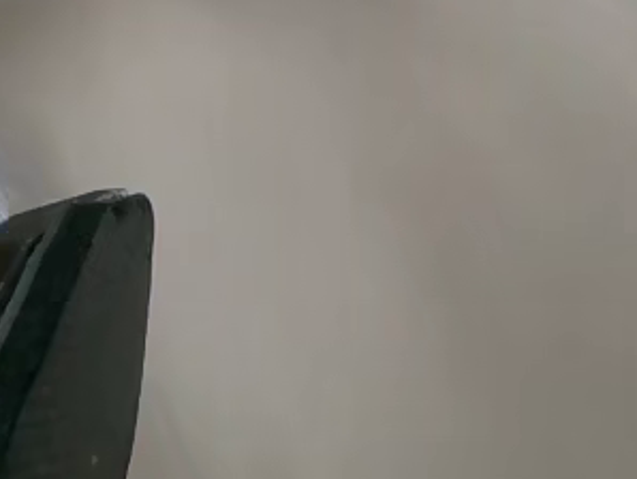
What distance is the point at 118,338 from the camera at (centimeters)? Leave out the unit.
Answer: 8.8
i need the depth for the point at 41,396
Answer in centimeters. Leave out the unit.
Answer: 6.7
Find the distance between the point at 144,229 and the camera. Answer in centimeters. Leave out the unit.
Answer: 10.1
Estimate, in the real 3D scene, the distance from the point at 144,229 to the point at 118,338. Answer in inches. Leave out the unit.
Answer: 0.7
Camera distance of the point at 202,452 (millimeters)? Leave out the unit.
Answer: 249
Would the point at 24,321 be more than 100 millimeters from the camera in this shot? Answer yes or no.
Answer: no
